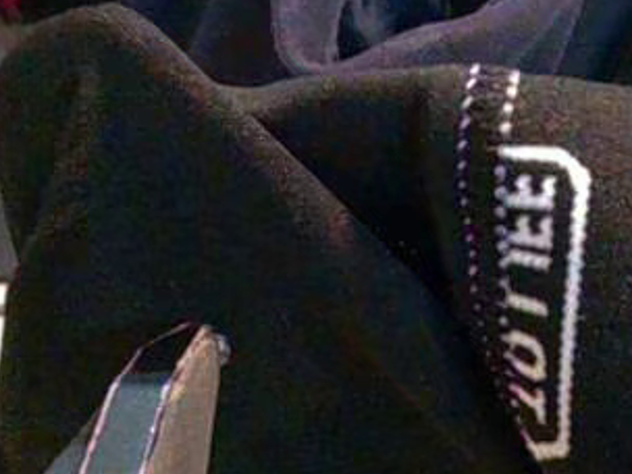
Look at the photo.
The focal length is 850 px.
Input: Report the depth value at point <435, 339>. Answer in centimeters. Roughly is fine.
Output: about 11 cm
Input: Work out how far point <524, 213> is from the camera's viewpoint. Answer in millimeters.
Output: about 83 mm
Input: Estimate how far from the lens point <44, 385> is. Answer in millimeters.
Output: about 128 mm
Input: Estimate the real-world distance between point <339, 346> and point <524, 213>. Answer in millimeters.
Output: about 37 mm
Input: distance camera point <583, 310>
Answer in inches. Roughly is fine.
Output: about 3 in
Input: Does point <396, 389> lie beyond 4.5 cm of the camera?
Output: yes
